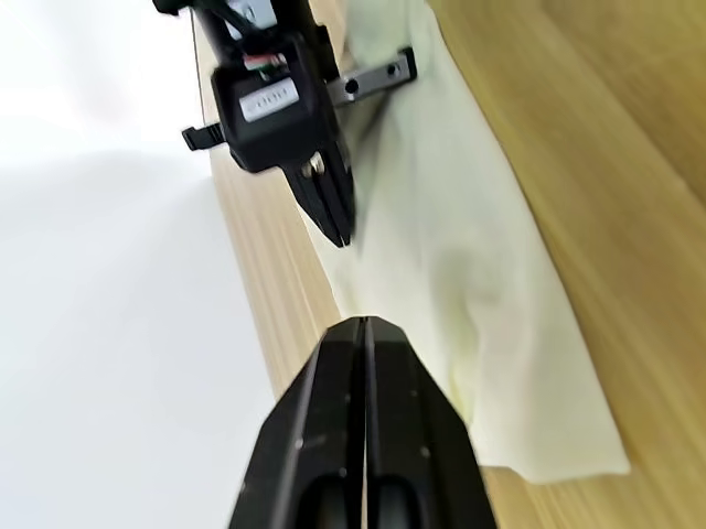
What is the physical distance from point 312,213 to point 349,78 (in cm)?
8.6

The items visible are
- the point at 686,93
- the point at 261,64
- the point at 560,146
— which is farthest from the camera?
the point at 261,64

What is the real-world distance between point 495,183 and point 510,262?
0.034 meters

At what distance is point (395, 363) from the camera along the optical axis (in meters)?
0.070

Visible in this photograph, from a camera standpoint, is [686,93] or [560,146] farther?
[560,146]

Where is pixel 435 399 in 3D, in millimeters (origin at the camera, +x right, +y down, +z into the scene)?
(15, 22, 64)

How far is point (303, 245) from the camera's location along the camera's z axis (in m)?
0.361

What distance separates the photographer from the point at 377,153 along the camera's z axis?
0.661 feet

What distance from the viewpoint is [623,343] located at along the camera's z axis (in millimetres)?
111

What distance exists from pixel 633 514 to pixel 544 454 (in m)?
0.034

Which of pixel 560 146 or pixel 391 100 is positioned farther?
pixel 391 100

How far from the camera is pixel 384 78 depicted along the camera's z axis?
17.3 cm

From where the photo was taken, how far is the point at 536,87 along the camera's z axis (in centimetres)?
12.0

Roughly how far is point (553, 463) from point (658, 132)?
0.130m

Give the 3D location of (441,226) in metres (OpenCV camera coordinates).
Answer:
(0.042, -0.030, 0.167)

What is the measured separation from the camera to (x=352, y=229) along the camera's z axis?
244 mm

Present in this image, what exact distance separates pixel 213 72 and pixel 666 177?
192 millimetres

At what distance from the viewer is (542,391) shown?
141mm

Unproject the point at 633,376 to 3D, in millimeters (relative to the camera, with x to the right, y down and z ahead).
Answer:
(91, 30, 111)

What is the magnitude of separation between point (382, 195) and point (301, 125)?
6.7cm

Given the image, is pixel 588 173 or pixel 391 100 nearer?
pixel 588 173

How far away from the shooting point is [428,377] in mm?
68

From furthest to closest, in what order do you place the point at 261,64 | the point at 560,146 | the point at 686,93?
the point at 261,64
the point at 560,146
the point at 686,93
